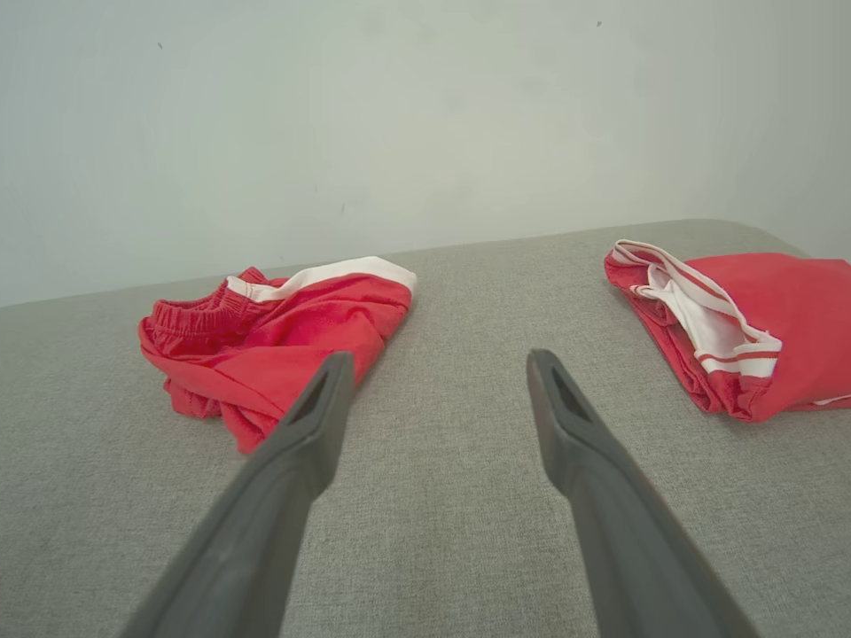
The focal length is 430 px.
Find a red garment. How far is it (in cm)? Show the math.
Pixel: (200, 333)
Edge pixels: (171, 398), (385, 260)
Apparent size = sqrt((385 - 171)^2 + (398 - 260)^2) = 255 px
Actual size ≈ 17.6 cm
Distance = focal length * actual size / apparent size = 430 * 17.6 / 255 = 29.7 cm
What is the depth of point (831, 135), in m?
0.60
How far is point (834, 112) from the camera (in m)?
0.59
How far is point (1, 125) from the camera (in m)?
0.56
